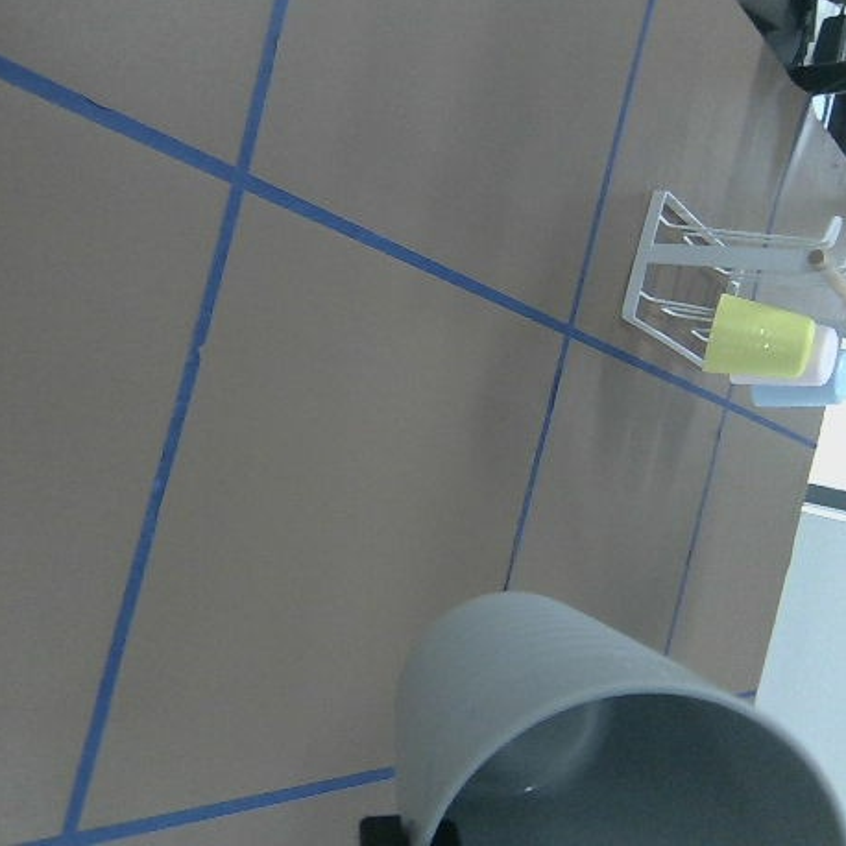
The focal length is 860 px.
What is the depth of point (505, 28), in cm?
64.9
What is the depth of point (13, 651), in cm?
45.0
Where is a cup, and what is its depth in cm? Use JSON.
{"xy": [592, 763], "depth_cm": 23.1}
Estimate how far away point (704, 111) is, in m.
0.899
